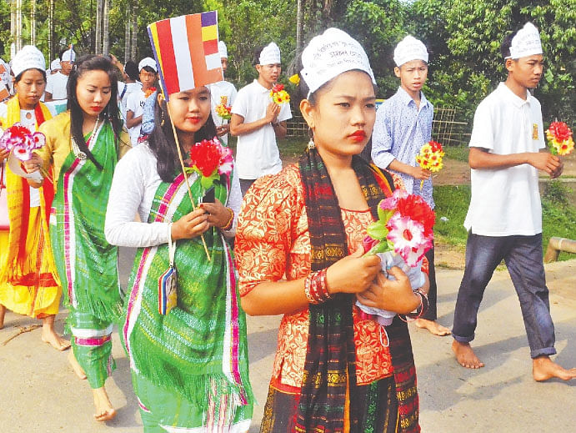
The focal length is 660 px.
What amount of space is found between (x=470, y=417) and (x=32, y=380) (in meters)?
2.71

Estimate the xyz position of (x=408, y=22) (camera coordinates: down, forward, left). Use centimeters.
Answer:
(-589, 2011, -366)

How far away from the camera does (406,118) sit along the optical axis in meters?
5.09

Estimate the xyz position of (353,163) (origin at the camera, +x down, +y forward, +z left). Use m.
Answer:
(-0.17, 2.13, -0.21)

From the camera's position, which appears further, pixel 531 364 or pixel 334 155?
pixel 531 364

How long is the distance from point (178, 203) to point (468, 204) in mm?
9317

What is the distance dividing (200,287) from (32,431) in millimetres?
1446

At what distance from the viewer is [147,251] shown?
301cm

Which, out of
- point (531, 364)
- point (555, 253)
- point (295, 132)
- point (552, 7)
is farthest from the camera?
point (295, 132)

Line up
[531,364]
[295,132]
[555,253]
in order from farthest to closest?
[295,132], [555,253], [531,364]

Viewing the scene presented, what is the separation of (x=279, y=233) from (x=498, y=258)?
2.82 meters

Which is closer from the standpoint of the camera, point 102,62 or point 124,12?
point 102,62

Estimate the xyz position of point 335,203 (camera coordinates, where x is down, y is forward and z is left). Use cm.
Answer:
(-4, 197, -14)

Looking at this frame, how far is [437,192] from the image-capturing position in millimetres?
12352

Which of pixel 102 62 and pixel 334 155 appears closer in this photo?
pixel 334 155

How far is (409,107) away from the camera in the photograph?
16.7ft

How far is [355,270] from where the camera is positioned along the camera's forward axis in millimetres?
1775

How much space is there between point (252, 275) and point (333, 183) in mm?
379

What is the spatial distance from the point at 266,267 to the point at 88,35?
27.3 meters

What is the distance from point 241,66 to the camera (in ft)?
86.3

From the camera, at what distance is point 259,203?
6.43 feet

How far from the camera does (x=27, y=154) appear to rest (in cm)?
373

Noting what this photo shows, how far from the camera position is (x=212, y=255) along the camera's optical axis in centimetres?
302
